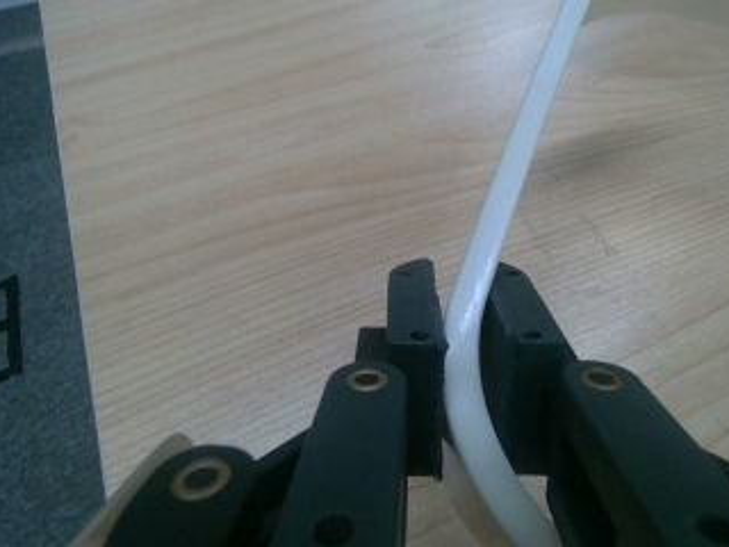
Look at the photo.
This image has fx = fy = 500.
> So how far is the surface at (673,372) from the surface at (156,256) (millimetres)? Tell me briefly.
approx 172 mm
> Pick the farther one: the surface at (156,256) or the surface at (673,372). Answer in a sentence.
My answer is the surface at (156,256).
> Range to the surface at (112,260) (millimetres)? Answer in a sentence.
I'd say 177 mm.
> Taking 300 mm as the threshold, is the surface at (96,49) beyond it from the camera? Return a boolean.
False
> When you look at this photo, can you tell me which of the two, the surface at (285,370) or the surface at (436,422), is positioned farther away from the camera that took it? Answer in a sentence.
The farther one is the surface at (285,370).
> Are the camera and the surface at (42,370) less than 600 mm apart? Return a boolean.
False
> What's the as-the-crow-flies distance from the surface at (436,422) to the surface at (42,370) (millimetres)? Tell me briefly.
Roughly 906 mm in a straight line.
